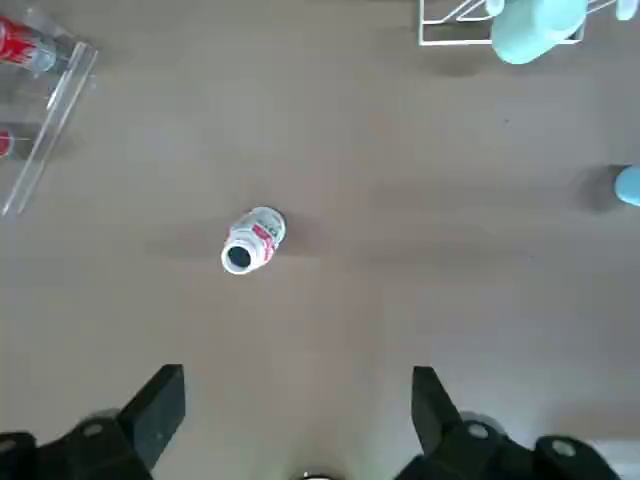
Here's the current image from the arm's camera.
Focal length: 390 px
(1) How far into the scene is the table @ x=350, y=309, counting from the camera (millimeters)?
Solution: 651 millimeters
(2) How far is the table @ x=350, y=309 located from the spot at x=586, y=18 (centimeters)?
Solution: 55.1 centimeters
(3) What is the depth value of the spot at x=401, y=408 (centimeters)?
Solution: 69.3 centimeters
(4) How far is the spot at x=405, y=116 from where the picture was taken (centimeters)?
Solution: 58.0 centimeters
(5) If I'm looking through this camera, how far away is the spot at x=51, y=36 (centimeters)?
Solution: 54.0 centimeters
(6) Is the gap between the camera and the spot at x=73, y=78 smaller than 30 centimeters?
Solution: no
